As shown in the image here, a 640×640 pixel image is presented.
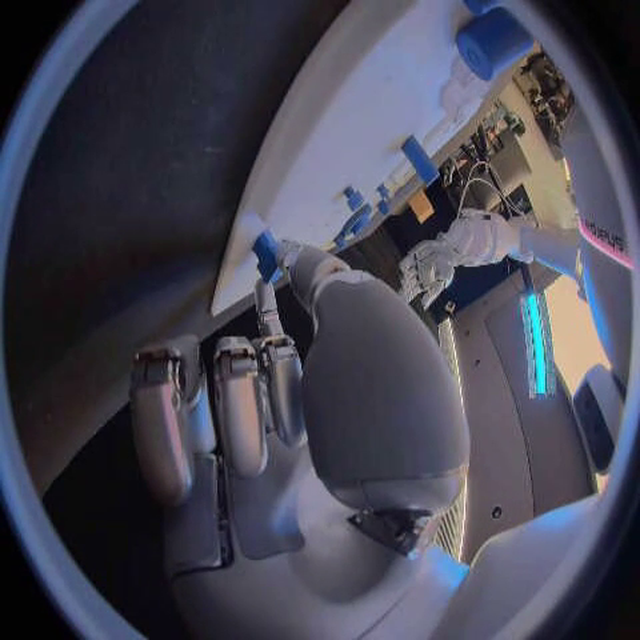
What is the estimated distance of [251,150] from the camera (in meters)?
0.063

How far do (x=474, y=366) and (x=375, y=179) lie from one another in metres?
2.207

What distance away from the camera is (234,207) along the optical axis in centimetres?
8.6

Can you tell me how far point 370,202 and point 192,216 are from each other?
0.268 meters

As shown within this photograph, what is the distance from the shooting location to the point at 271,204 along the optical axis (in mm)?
91

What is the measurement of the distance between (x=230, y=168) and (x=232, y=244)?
0.148 feet

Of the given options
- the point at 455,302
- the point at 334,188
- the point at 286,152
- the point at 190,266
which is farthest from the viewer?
the point at 455,302

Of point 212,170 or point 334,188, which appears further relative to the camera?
point 334,188

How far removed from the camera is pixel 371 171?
14.3cm

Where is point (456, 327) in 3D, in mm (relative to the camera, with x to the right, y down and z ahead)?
(2041, 90, 2120)

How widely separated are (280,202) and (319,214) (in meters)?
0.069

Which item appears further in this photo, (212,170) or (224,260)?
(224,260)

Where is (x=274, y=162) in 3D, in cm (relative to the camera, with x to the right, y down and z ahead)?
(-1.9, -5.8, 7.0)

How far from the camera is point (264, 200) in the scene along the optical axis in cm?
8.6

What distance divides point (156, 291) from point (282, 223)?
9.1cm

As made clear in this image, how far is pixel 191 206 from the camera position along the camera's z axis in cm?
6.3

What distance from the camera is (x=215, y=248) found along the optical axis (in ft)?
0.332

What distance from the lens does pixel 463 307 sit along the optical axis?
7.194 ft

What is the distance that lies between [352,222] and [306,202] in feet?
0.575

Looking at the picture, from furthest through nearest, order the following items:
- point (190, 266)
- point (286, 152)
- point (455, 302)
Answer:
point (455, 302)
point (190, 266)
point (286, 152)

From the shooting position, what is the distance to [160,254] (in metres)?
0.066

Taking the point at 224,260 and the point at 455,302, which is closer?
the point at 224,260

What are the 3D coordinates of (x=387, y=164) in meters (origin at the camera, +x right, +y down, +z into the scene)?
(0.076, -0.131, 0.154)
